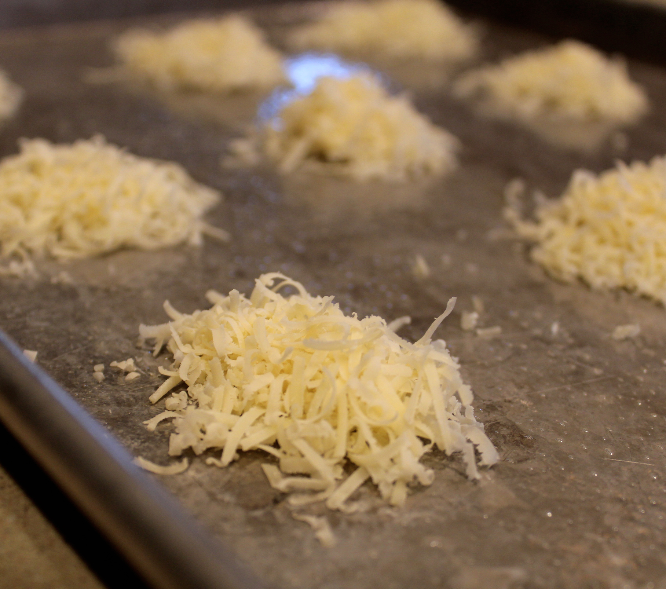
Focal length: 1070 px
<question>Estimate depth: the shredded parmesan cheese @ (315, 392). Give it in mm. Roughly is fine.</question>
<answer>About 176 mm from the camera.</answer>
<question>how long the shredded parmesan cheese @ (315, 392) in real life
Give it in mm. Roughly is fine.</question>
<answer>I'd put the shredded parmesan cheese @ (315, 392) at 60 mm.</answer>
